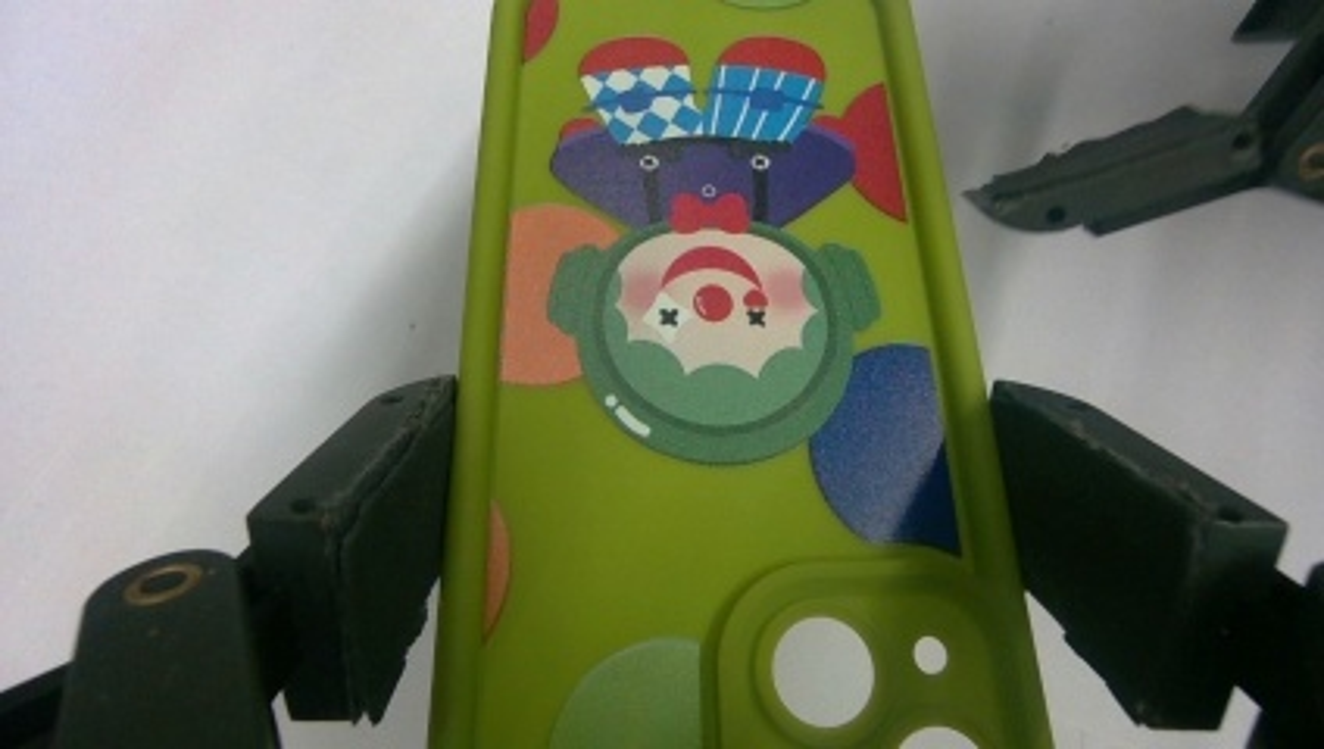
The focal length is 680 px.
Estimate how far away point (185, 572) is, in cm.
6.0
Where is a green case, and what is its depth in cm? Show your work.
Position in the image: (729, 575)
Endpoints: (463, 374), (982, 374)
Apparent span = 982 − 463 = 519 px
Physical span ≈ 6.5 cm
Distance = focal length × physical span / apparent span = 680 × 6.5 / 519 = 8.5 cm
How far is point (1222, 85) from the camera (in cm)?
22.6
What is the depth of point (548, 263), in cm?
9.1
